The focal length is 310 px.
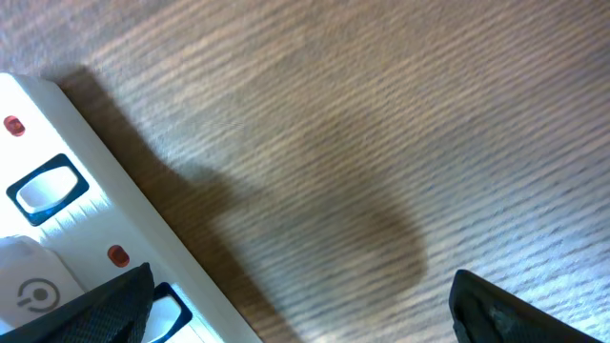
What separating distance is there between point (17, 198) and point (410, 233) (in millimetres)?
132

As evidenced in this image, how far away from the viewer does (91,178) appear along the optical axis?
0.331ft

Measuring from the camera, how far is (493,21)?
9.7 cm

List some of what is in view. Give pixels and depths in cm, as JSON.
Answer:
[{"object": "strip", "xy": [57, 219], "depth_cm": 10.1}]

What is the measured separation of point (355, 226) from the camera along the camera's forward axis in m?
0.108

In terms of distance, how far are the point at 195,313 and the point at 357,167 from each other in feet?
0.240

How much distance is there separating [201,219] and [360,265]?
60mm

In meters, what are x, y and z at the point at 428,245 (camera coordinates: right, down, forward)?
(0.044, 0.026, 0.106)

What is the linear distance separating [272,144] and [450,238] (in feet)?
0.228

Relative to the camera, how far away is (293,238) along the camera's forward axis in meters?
0.112

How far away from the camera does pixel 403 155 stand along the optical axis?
0.342 ft

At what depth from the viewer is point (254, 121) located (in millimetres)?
109

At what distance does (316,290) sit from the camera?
4.43 inches

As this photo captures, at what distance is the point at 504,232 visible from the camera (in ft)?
0.338

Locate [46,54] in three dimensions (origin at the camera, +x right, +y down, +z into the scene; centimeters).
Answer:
(-9.7, -4.4, 11.6)
